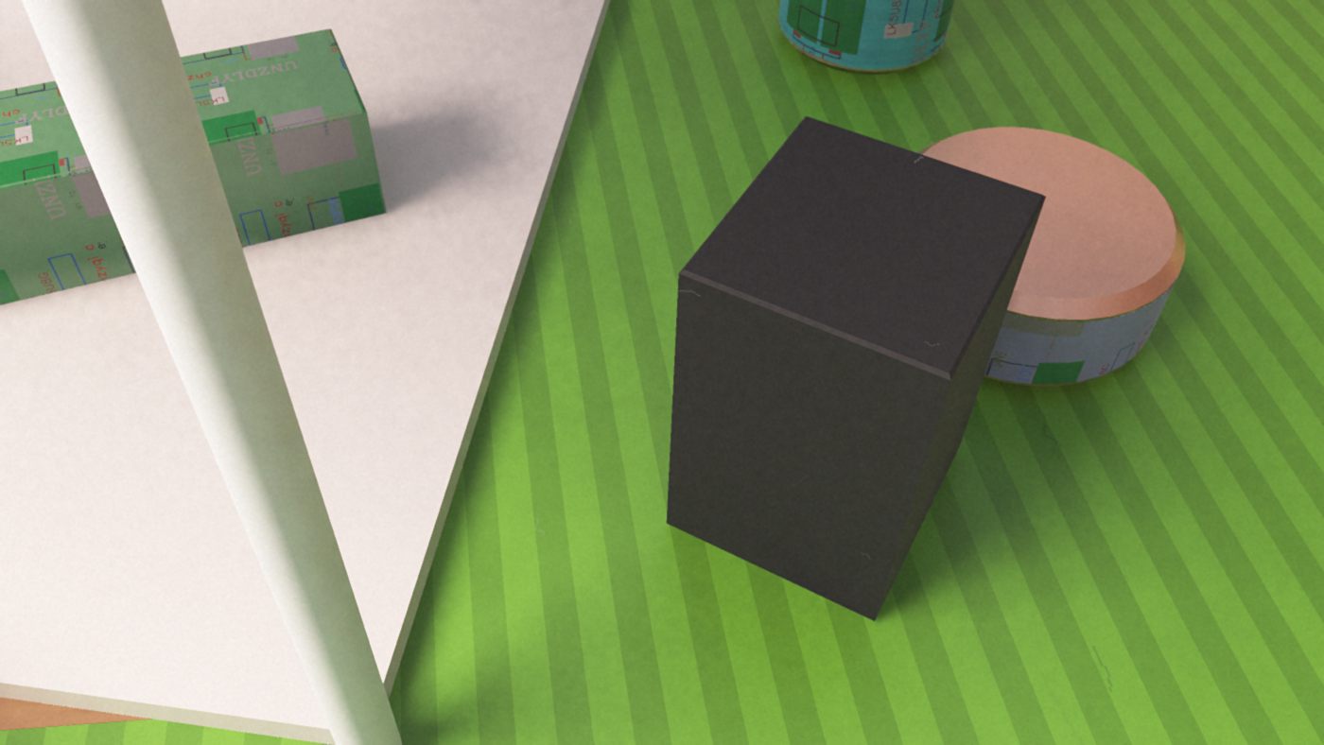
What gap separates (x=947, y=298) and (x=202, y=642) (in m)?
0.18

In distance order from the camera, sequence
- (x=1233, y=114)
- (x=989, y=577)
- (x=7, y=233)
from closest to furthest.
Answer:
(x=989, y=577) → (x=7, y=233) → (x=1233, y=114)

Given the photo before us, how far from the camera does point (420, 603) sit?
28.2cm

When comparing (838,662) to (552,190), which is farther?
(552,190)

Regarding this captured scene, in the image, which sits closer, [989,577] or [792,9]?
[989,577]

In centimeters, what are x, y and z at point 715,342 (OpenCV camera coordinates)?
(1.1, -0.6, 24.2)

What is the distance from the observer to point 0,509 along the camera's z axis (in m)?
0.29

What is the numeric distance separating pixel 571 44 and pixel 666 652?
251 mm

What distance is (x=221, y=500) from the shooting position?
0.956 feet

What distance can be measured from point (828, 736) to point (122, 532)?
0.581ft

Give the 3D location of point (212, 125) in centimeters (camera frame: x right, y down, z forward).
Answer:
(-12.9, -7.1, 33.1)

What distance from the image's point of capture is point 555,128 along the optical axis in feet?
1.31

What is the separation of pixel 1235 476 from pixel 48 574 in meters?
0.31

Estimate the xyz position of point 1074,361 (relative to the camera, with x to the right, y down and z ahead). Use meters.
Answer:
(0.115, -0.003, 0.323)

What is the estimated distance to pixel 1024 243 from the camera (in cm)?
25.0

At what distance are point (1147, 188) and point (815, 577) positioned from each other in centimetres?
16.1

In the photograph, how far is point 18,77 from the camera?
41.2 cm

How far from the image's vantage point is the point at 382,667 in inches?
10.30

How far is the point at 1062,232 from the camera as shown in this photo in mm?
328

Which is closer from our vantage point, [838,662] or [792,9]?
[838,662]

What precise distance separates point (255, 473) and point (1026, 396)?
0.758ft

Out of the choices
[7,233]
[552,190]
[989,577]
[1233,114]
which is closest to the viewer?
[989,577]

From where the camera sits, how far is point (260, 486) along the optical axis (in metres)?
0.17
